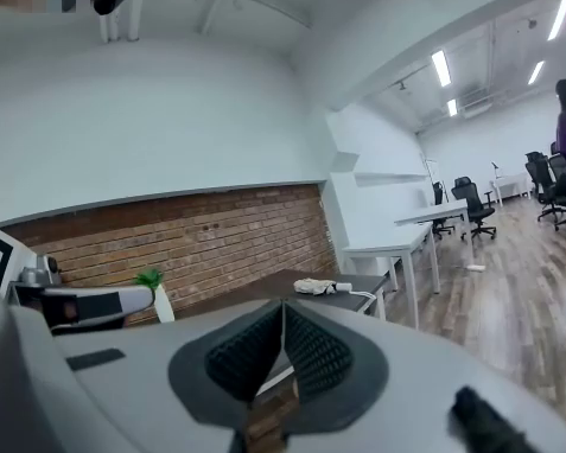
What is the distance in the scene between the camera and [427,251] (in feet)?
9.22

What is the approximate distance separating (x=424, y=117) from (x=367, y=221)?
200.11 inches

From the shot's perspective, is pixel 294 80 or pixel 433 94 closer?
pixel 294 80

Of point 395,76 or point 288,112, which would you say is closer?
point 288,112

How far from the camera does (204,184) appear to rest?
40.78 inches

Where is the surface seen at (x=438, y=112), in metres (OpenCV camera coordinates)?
(4.513, -3.226, 3.568)

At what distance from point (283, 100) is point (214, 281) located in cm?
175.2

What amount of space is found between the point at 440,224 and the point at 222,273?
4.86 meters

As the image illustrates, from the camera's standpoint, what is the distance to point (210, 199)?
1.19 meters

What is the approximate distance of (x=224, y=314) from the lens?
91mm

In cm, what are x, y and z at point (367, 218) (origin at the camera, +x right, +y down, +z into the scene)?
(93.6, -7.7, 188.0)

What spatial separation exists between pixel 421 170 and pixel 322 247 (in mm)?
4828

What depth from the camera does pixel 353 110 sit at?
2.44 m

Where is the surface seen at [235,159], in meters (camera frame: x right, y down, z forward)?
(-0.335, -0.467, 1.180)

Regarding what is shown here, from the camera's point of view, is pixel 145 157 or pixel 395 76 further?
pixel 395 76

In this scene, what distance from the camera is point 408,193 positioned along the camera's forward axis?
3.56 m

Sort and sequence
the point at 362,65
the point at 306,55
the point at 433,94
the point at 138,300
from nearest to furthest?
the point at 138,300, the point at 362,65, the point at 306,55, the point at 433,94

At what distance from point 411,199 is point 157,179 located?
457.5 cm

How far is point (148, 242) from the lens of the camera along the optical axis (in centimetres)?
93.2

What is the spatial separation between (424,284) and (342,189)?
1.60 metres

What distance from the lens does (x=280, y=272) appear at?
1.37m

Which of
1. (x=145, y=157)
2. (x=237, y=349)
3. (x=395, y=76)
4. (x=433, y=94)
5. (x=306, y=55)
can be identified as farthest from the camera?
(x=433, y=94)

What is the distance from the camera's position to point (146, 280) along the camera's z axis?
705mm
